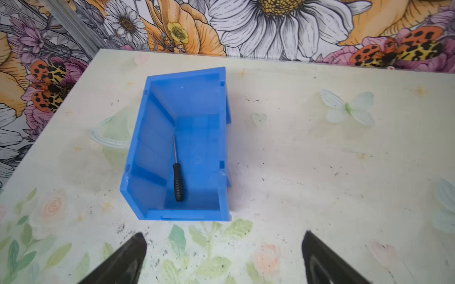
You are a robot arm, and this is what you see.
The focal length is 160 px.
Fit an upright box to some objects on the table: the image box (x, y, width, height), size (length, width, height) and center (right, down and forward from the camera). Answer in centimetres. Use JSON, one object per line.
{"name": "blue plastic bin", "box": [120, 67, 111, 154], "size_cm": [23.0, 15.2, 11.2], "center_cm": [-6.8, 1.1, 29.4]}

